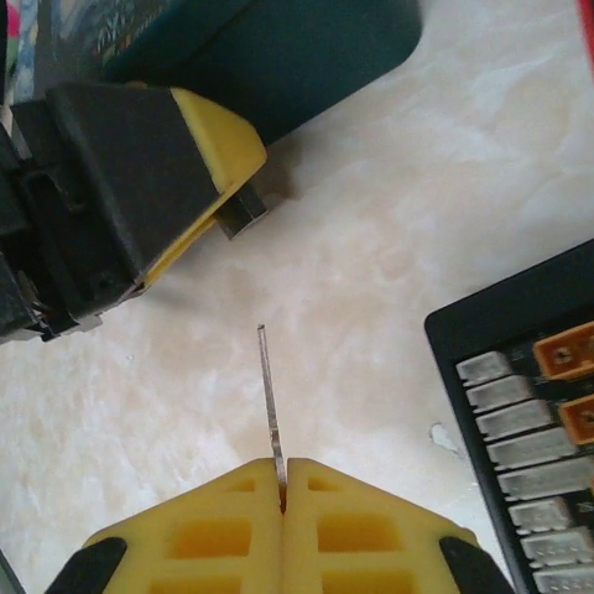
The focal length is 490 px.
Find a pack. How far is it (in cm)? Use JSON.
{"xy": [573, 371], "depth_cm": 9.8}
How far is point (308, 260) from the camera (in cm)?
18.8
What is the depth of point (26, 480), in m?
0.34
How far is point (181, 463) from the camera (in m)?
0.22
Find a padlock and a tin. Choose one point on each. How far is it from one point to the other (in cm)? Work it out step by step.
Padlock: at (244, 214), depth ≈ 18.0 cm
Tin: at (301, 50), depth ≈ 16.0 cm
Gap in the image plane ≈ 5.5 cm
Depth gap = 18.0 - 16.0 = 2.0 cm
Distance = sqrt(gap in the image plane^2 + depth gap^2) = sqrt(5.5^2 + 2.0^2) = 5.9 cm
